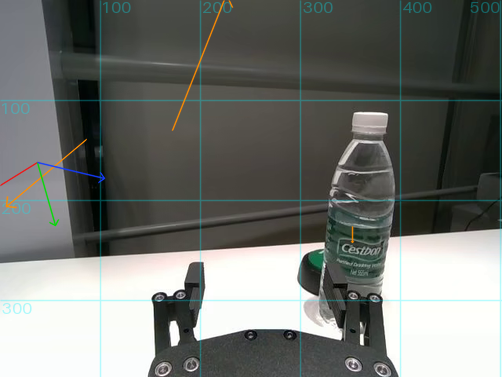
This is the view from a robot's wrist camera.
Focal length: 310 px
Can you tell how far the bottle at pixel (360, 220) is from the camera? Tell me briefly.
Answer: 292 millimetres.
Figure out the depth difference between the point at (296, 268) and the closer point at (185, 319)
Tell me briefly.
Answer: Estimated 322 millimetres.
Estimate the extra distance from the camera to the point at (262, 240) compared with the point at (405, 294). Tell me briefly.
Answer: Looks like 672 millimetres.
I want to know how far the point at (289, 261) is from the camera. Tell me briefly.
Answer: Roughly 480 millimetres from the viewpoint.
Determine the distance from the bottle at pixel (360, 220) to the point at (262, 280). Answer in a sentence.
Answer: It comes to 185 millimetres.
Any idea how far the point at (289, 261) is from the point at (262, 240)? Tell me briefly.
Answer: Straight line: 595 millimetres.
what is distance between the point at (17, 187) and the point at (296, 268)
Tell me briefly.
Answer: Just about 426 millimetres.
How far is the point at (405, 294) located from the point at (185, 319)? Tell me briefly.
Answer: Estimated: 358 millimetres.
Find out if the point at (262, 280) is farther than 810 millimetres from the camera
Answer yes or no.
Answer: no
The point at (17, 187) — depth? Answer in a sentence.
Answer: The point at (17, 187) sits about 445 millimetres away.
